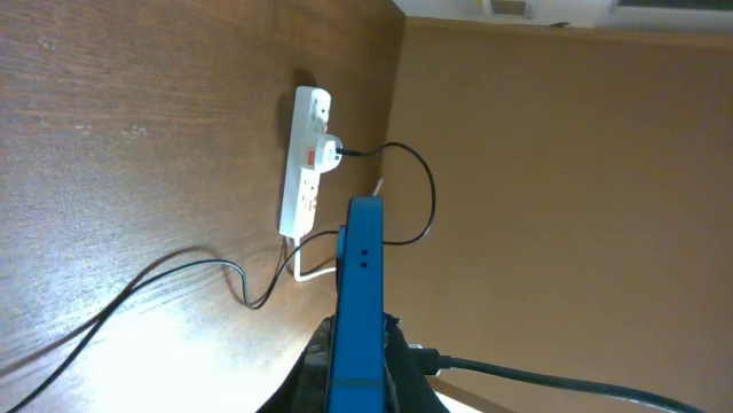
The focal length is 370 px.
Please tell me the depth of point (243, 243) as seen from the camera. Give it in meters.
I'd say 0.453 m.
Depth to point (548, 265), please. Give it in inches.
I'd say 29.6 in.
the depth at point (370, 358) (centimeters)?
Maybe 7.2 cm.
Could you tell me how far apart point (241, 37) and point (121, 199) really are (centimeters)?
Best guess: 19.4 cm.
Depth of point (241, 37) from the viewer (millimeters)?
Approximately 370 mm.
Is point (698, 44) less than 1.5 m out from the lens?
yep
